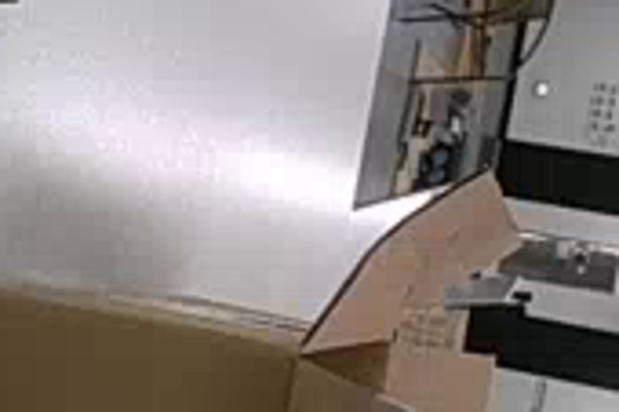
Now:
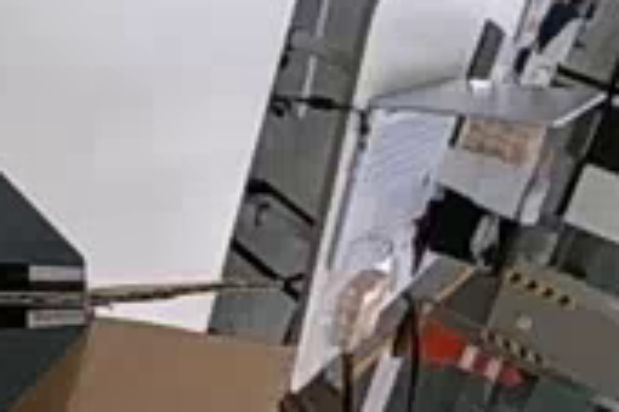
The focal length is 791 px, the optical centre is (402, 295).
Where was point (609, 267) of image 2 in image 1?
out of view
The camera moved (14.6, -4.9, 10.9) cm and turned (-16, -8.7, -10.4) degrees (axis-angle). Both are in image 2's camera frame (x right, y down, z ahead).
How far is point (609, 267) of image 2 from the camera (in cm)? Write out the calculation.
In image 1: out of view, so can't triangulate
Depth by eye ≈ 861.8 cm
